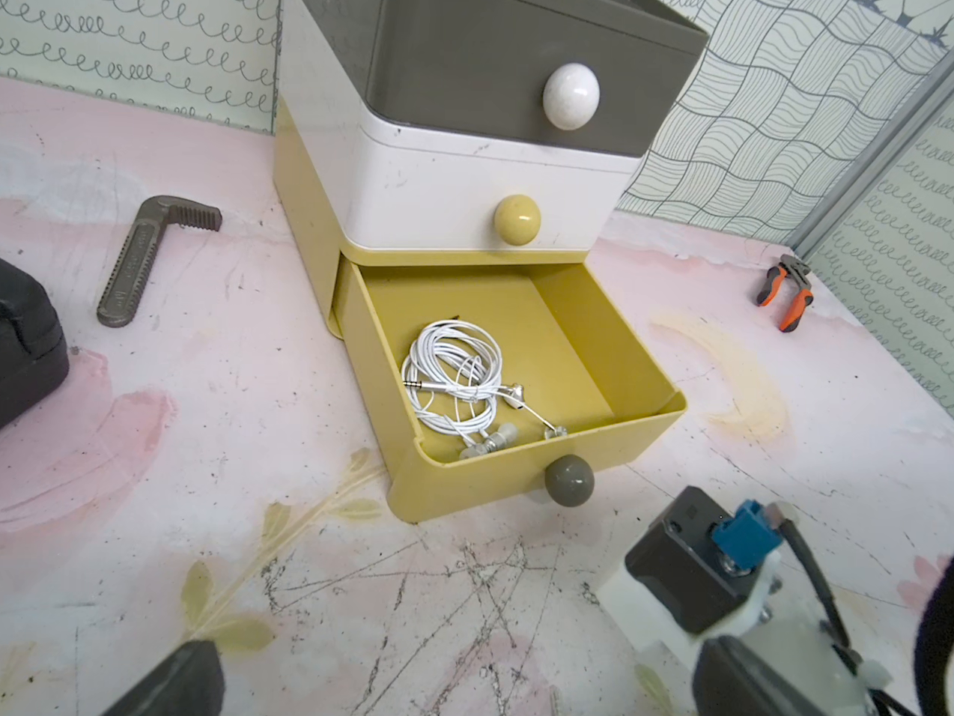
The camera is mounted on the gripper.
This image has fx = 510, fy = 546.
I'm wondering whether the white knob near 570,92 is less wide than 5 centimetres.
Yes.

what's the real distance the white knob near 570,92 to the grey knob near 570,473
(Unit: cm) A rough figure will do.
19

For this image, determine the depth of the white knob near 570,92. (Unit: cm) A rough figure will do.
25

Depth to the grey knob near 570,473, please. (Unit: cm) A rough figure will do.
29

